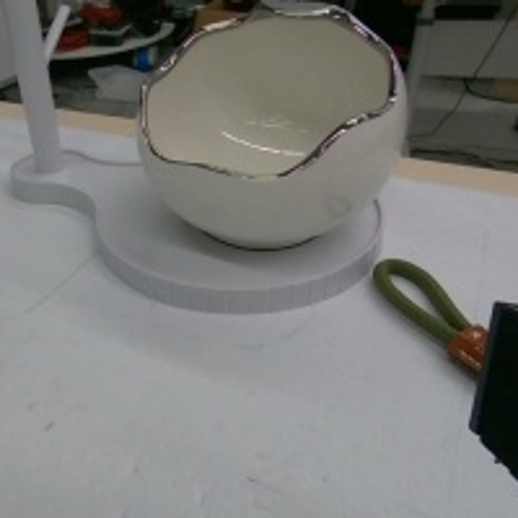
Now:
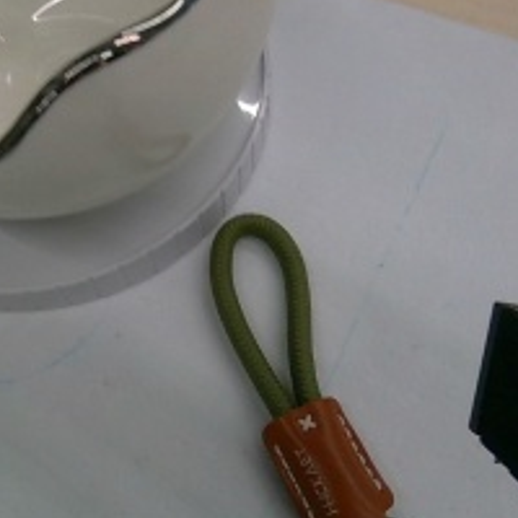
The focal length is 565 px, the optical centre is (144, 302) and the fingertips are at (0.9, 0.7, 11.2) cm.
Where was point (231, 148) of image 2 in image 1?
[368, 231]
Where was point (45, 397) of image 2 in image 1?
[287, 352]
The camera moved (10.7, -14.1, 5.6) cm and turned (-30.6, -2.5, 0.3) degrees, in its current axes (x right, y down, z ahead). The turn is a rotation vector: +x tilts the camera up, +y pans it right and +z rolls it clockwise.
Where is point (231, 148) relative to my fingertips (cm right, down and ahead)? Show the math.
Match in image 1: (368, 231)
Lens distortion: small
With the camera's turn undone = (368, 231) rotated by (30.6, 2.5, -0.3) degrees = (459, -144)
Disparity in y = -144 - 148 = -292 px
Pixels from centre = -144 - 302 = -446 px
Depth = (focal length * move down - pixels from centre * move ahead) / disparity = (565 * (-14.1) - (-446) * 5.6) / (-292) = (-7966.5 - (-2497.6)) / (-292) = -5468.9 / (-292) = 18.7 cm
Right of the camera = (x - centre x) * depth / focal length = (231 - 144) * 18.7 / 565 = 2.9 cm
Down from the camera = (y - centre y) * depth / focal length = (148 - 302) * 18.7 / 565 = -5.1 cm
Offset = (right, down, depth) - fingertips = (2.9, -5.1, 18.7) - (0.9, 0.7, 11.2) = (2.0, -5.8, 7.5) cm
Between the fingers? no
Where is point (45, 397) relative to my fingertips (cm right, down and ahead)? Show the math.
Match in image 1: (287, 352)
Lens distortion: small
With the camera's turn undone = (287, 352) rotated by (30.6, 2.5, -0.3) degrees = (330, 29)
Disparity in y = 29 - 397 = -368 px
Pixels from centre = 29 - 302 = -273 px
Depth = (focal length * move down - pixels from centre * move ahead) / disparity = (565 * (-14.1) - (-273) * 5.6) / (-368) = (-7966.5 - (-1528.8)) / (-368) = -6437.7 / (-368) = 17.5 cm
Right of the camera = (x - centre x) * depth / focal length = (45 - 144) * 17.5 / 565 = -3.1 cm
Down from the camera = (y - centre y) * depth / focal length = (397 - 302) * 17.5 / 565 = 2.9 cm
Offset = (right, down, depth) - fingertips = (-3.1, 2.9, 17.5) - (0.9, 0.7, 11.2) = (-4.0, 2.2, 6.3) cm
Between the fingers? no
